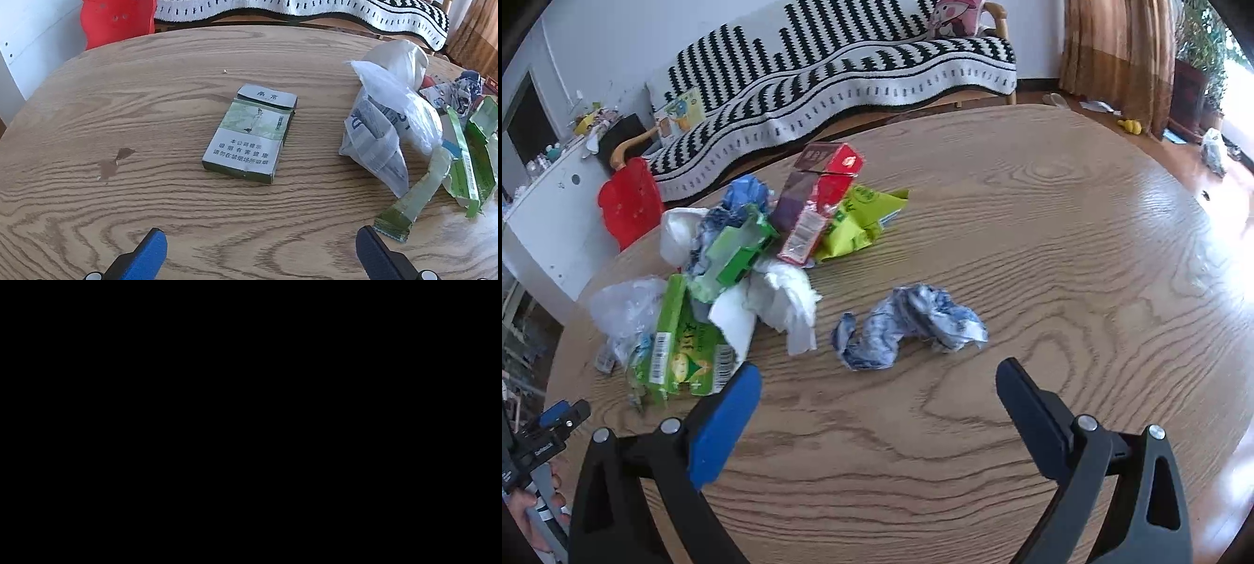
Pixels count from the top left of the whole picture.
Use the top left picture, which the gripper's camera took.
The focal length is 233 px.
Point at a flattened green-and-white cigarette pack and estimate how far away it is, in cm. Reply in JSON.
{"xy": [252, 134], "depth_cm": 18.5}
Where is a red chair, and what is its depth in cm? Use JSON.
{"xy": [120, 7], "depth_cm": 60.1}
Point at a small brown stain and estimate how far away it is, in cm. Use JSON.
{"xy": [114, 164], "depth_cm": 17.7}
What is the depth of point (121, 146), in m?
0.19
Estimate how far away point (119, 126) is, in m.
0.20
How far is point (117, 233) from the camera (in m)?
0.14
